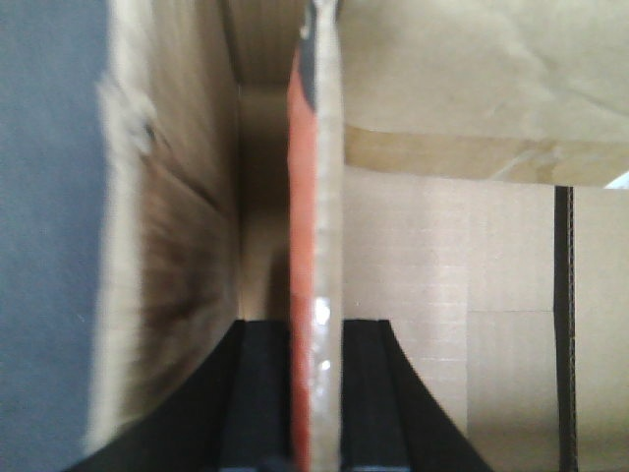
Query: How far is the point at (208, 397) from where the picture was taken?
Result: ~7.7cm
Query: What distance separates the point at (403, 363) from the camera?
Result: ~8.6cm
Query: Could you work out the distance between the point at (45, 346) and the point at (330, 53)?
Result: ~28.7cm
